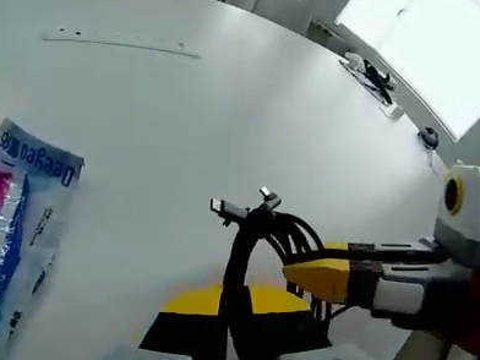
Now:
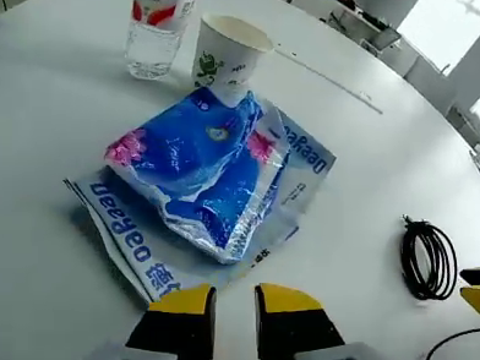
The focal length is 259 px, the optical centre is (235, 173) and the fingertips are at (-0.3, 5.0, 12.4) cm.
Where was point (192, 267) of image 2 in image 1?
out of view
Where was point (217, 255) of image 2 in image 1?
out of view
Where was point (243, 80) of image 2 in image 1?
out of view
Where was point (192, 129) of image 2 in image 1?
out of view
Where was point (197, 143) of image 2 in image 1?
out of view
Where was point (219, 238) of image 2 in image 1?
out of view
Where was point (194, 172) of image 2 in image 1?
out of view
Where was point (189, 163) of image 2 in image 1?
out of view
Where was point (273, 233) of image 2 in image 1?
[22, 287]
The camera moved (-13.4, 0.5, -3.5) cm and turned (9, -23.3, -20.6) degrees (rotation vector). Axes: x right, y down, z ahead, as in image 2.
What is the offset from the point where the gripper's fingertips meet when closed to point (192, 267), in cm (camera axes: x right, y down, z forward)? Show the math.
Same point in image 1: out of view, so can't triangulate
Depth by eye ≈ 15.0 cm
Right of the camera ≈ -2.6 cm
Down from the camera ≈ 5.8 cm
Offset = (right, down, depth) − fingertips = (-2.6, 5.8, 15.0) − (-0.3, 5.0, 12.4) = (-2.3, 0.8, 2.6) cm
Would the fingertips close on that exact spot? no
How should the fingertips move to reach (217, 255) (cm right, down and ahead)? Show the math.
Same point in image 1: out of view, so can't triangulate
Depth by eye ≈ 14.9 cm
Right of the camera ≈ -1.1 cm
Down from the camera ≈ 4.9 cm
Offset = (right, down, depth) − fingertips = (-1.1, 4.9, 14.9) − (-0.3, 5.0, 12.4) = (-0.8, -0.1, 2.5) cm
Would the fingertips close on that exact spot? no
